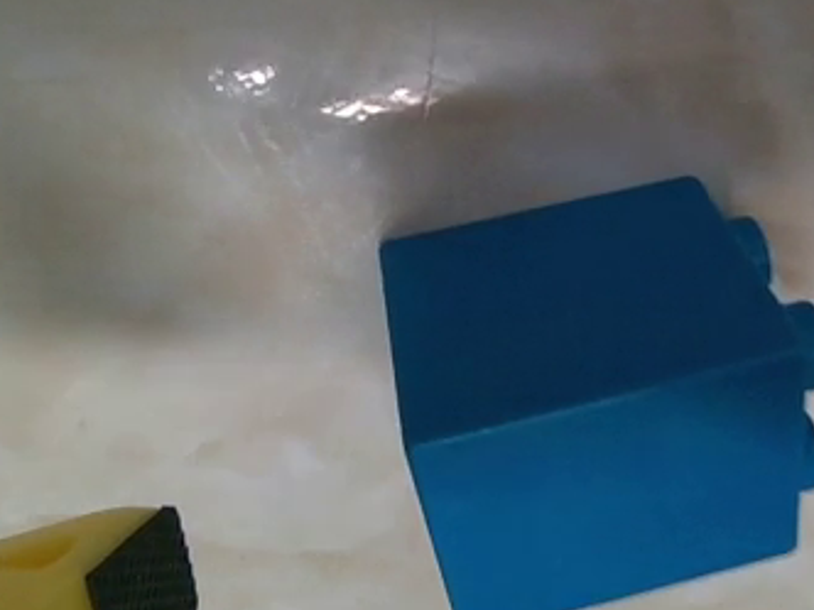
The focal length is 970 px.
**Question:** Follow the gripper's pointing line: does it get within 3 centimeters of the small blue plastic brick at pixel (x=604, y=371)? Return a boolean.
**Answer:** true

